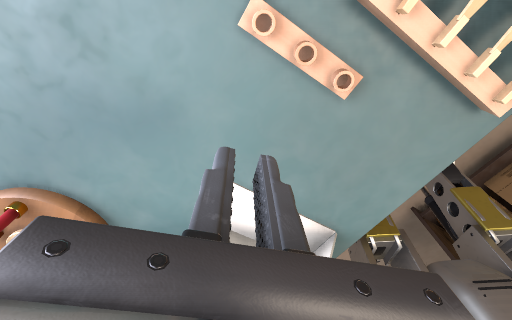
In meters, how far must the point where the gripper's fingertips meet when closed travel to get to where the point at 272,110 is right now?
0.153

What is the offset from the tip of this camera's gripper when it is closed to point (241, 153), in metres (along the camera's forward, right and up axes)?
(0.168, -0.012, 0.012)

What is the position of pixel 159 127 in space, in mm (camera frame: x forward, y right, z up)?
(299, -117, 39)

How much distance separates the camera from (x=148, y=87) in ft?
0.899

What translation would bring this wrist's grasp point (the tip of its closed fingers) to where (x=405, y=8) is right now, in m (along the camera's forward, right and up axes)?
(0.054, 0.133, 0.130)

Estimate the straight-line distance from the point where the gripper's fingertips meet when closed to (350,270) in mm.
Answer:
96

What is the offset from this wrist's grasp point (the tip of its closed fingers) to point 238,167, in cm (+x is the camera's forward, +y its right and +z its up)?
(17.9, -1.6, -0.7)

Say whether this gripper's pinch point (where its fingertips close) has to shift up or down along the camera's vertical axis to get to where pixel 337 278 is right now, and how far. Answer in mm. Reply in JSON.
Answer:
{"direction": "down", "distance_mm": 27}

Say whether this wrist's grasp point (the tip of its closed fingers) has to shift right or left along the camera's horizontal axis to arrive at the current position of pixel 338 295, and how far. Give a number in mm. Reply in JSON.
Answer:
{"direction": "right", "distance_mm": 27}

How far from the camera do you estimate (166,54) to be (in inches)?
10.10

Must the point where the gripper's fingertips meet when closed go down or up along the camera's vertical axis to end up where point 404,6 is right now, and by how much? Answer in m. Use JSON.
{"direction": "up", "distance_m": 0.132}

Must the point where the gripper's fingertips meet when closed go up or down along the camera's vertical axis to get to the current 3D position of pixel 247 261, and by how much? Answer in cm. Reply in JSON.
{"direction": "down", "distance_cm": 2.2}

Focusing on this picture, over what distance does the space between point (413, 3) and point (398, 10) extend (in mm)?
11

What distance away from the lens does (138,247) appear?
57 mm

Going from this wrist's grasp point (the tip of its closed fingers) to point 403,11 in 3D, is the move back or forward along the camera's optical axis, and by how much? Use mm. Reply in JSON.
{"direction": "forward", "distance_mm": 58}

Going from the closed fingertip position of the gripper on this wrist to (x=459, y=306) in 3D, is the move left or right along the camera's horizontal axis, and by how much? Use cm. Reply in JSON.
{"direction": "right", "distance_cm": 6.1}

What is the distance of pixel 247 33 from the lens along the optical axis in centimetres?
24.8

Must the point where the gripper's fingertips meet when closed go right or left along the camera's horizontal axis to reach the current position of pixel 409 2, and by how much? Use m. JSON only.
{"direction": "right", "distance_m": 0.135}
